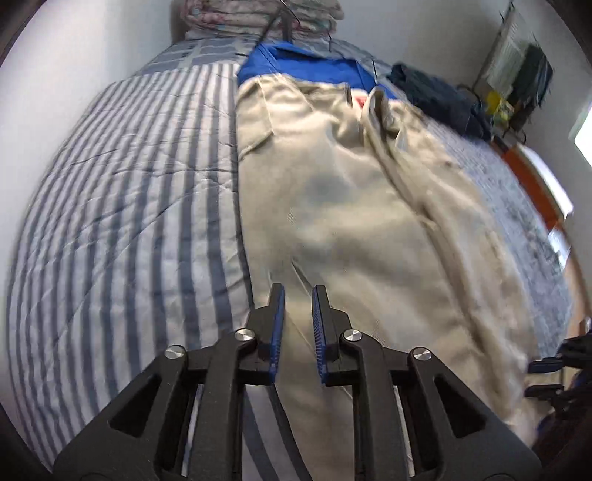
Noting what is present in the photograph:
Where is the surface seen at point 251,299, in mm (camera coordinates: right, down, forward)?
(-29, 42, 143)

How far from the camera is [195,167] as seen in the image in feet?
0.63

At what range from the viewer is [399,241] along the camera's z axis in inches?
6.50

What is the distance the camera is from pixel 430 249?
16.7 centimetres

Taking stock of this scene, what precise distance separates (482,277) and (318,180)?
185 millimetres

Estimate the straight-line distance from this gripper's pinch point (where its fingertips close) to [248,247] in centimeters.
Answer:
4.6

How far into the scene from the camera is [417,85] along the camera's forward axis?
0.41 m

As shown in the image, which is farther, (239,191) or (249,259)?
(239,191)

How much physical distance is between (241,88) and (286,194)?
19.4 centimetres

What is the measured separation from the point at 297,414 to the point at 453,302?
0.463 feet

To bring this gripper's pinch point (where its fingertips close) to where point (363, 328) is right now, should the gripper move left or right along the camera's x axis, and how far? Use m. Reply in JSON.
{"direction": "right", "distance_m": 0.042}

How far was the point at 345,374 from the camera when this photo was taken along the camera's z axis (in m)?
0.07

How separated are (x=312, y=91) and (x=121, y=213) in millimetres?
262

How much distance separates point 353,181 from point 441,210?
97 millimetres

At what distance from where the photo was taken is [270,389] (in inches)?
4.49

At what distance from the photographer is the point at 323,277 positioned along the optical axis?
14.2 cm

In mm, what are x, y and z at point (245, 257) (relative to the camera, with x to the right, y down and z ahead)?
(-36, 16, 157)

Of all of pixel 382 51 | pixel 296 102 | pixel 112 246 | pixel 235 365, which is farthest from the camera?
pixel 382 51

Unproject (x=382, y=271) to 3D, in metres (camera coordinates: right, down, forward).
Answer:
(0.060, 0.025, 0.148)

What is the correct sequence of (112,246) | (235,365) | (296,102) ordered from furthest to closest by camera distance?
(296,102) > (112,246) > (235,365)

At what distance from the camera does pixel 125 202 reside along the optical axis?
15.8 cm

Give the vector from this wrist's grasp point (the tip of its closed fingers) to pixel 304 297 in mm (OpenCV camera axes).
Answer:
(6, 3, 4)

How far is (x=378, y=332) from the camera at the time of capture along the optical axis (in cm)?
12.5

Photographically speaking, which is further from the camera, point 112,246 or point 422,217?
point 422,217

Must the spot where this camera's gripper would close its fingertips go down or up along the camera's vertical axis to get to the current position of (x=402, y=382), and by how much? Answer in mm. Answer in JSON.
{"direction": "down", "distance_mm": 18}

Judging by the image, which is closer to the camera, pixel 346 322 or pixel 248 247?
pixel 346 322

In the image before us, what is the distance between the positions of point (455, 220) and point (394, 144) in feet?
0.38
